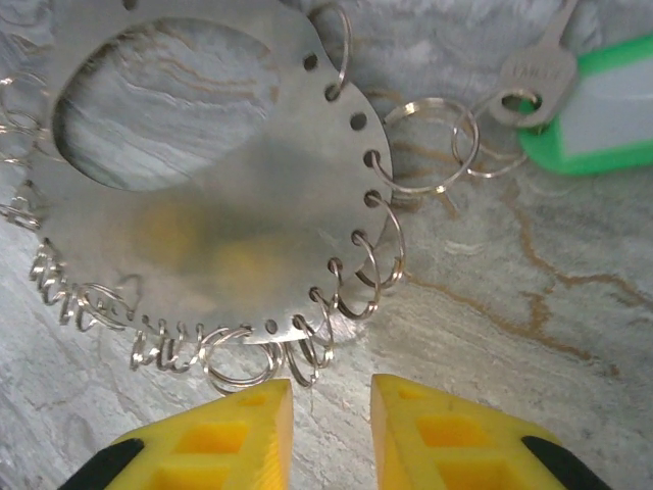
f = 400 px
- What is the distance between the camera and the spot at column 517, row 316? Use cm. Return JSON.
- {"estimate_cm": 8.7}
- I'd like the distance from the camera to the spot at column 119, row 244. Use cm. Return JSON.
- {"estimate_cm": 15.3}
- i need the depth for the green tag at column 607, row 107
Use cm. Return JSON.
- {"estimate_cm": 7.3}
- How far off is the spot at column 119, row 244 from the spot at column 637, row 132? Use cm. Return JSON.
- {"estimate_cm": 16.0}
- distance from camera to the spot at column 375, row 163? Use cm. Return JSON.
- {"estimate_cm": 9.7}
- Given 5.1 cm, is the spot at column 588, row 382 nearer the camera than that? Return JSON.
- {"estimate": false}
